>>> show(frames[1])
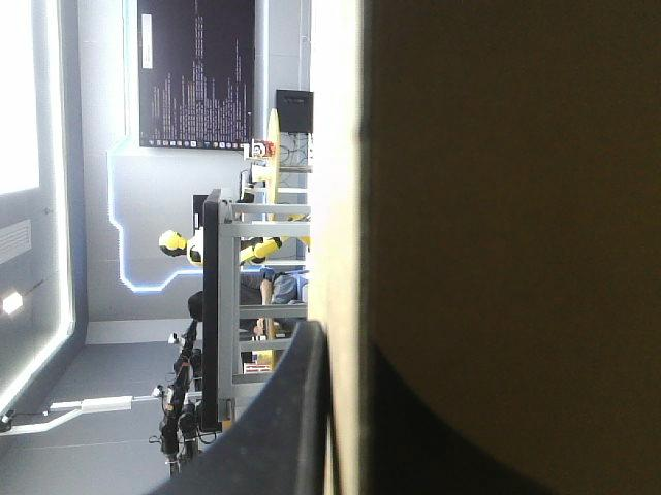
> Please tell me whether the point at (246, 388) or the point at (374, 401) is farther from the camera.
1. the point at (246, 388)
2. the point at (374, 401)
1. the point at (246, 388)
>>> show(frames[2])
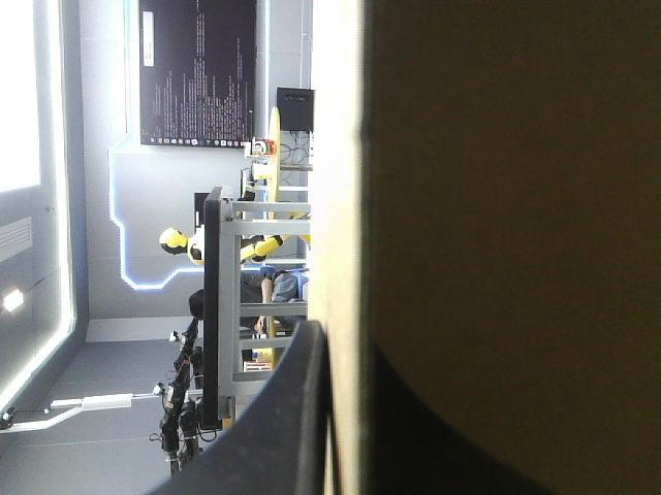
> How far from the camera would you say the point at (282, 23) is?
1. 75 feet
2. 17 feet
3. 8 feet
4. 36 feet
2. 17 feet
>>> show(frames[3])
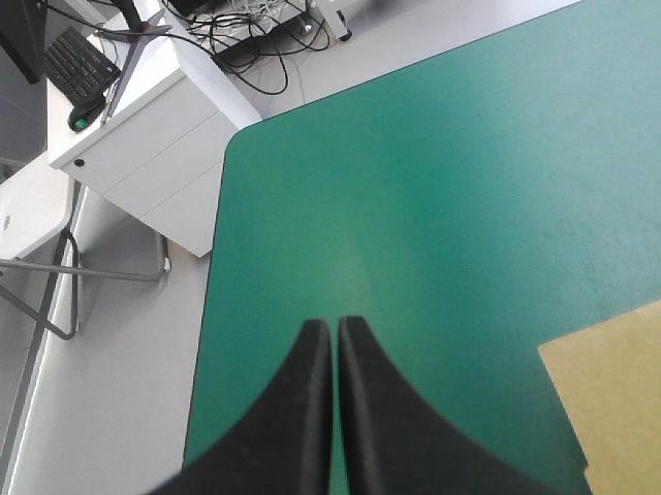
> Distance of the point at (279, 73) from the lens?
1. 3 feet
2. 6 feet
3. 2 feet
2. 6 feet
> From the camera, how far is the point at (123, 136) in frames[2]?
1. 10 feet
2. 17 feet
2. 17 feet
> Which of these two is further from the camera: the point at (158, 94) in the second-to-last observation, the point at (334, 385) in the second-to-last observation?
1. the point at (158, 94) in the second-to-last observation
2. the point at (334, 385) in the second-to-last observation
1. the point at (158, 94) in the second-to-last observation
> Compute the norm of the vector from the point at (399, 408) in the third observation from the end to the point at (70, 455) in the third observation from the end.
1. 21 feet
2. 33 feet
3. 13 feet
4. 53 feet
3. 13 feet
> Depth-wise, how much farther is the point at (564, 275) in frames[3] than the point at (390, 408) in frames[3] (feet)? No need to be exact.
1 foot.
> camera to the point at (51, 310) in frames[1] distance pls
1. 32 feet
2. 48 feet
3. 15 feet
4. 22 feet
3. 15 feet
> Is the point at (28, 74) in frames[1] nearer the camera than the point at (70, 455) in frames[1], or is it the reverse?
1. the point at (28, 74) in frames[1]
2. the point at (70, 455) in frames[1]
2. the point at (70, 455) in frames[1]
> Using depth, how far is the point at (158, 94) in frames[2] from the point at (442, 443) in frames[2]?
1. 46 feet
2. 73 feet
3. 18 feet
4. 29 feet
3. 18 feet
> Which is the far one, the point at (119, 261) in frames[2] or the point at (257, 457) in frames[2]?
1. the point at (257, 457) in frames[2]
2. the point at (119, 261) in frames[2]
2. the point at (119, 261) in frames[2]
